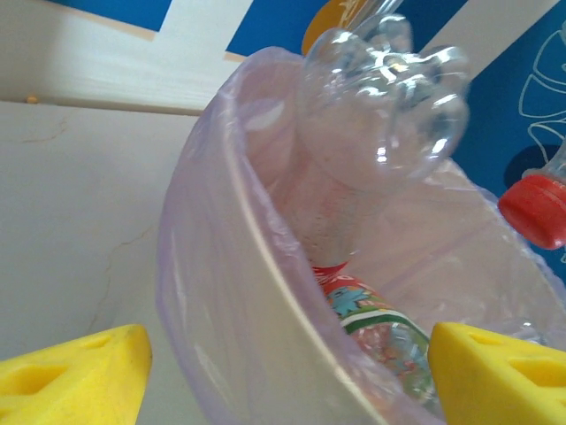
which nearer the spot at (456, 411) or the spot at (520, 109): the spot at (456, 411)
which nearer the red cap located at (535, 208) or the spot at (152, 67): the red cap located at (535, 208)
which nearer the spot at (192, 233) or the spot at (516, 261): the spot at (192, 233)
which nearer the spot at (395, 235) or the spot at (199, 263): the spot at (199, 263)
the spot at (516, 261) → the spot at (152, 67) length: 53.5 centimetres
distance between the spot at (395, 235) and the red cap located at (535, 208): 19.0 centimetres
